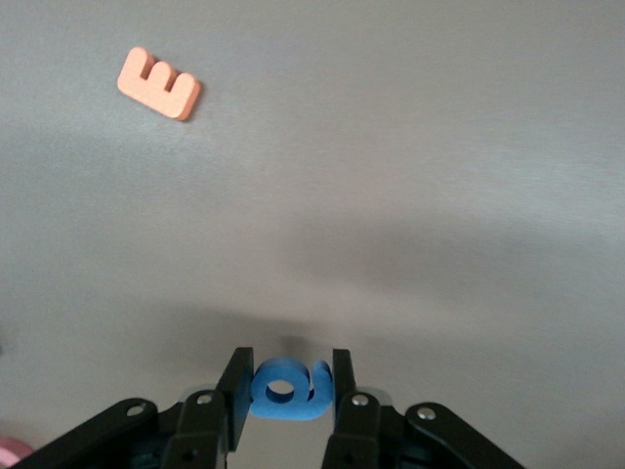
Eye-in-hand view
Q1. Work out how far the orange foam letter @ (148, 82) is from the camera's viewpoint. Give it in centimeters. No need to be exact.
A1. It's 16 centimeters away.

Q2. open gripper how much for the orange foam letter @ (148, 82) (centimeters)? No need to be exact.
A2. Just about 2 centimeters.

